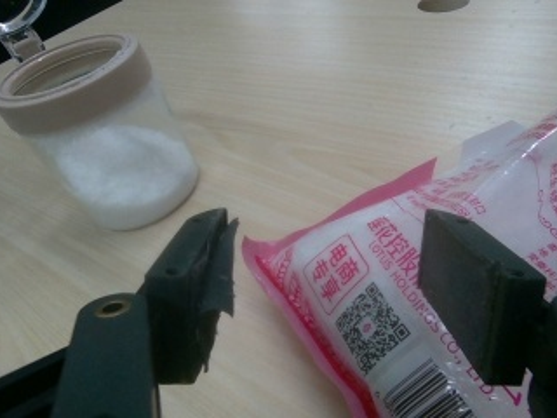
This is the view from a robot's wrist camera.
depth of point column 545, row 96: 24 centimetres
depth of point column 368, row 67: 32 centimetres
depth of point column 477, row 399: 9 centimetres
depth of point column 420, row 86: 28 centimetres
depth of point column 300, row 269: 15 centimetres
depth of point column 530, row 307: 6 centimetres
